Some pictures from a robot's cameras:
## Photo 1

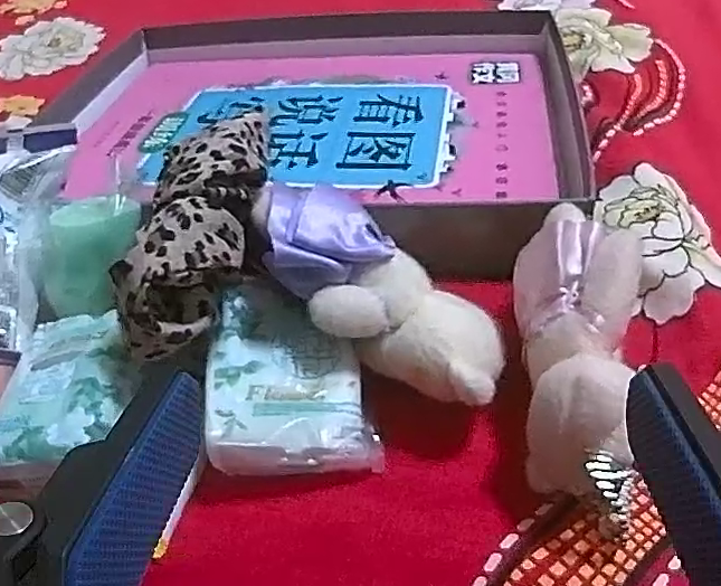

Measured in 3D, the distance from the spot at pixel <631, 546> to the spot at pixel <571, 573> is 2.0 cm.
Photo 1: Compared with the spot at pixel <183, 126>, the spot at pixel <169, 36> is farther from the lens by 6.5 cm.
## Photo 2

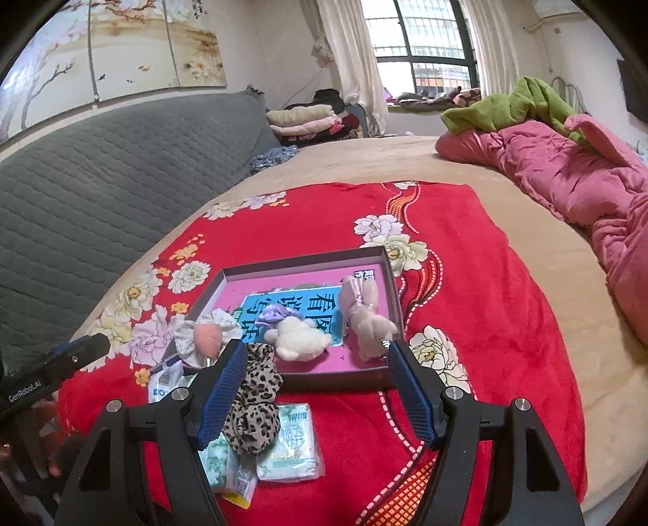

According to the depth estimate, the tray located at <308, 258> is 41.7 cm from the camera.
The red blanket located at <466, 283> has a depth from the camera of 31.8 cm.
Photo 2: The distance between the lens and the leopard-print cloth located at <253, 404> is 18.2 cm.
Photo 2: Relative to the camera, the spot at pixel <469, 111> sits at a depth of 67.6 cm.
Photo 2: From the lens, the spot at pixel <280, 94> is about 214.8 cm away.
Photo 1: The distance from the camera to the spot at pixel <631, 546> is 18.5 cm.
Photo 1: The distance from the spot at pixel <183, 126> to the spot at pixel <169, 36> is 11.3 cm.
